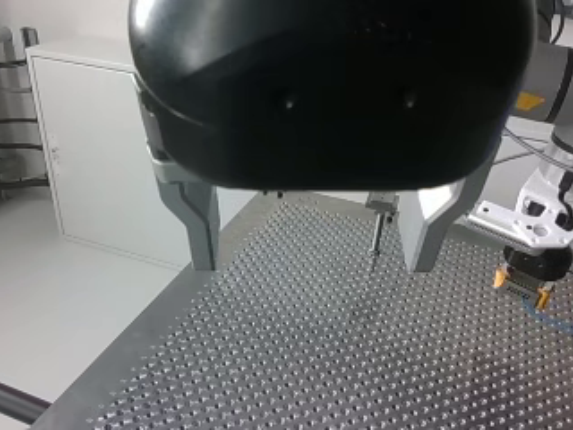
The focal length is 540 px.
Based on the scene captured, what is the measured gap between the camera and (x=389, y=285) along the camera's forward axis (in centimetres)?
80.4

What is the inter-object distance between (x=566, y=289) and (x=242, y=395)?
1.740 feet

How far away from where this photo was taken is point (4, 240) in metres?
2.03

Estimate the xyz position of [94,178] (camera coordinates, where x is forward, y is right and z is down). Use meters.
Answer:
(1.869, -0.664, -0.127)

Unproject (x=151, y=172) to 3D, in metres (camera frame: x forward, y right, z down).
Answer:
(1.781, -0.444, -0.138)

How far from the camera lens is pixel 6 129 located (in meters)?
2.15

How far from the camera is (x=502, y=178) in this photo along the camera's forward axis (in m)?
1.42

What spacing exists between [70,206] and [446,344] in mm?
1619

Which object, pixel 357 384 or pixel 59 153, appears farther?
pixel 59 153

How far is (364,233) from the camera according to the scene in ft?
3.06

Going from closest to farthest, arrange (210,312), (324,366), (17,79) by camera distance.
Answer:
(324,366) < (210,312) < (17,79)

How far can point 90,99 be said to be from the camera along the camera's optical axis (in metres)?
1.72

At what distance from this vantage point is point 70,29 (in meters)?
1.89

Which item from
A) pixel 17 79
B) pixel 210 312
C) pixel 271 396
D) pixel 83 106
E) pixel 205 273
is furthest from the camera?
pixel 17 79

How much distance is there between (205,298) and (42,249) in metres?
1.48

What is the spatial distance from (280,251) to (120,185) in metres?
1.14

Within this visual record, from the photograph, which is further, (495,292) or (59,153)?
(59,153)

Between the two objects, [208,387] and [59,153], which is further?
[59,153]

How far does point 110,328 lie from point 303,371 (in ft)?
3.85

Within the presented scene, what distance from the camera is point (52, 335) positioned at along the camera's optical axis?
1.61 metres

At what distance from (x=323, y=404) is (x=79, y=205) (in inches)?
62.37

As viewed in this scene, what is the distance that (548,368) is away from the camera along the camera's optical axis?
0.68 metres

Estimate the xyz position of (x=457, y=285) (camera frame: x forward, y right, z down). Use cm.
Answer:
(81.7, 25.5, 10.6)
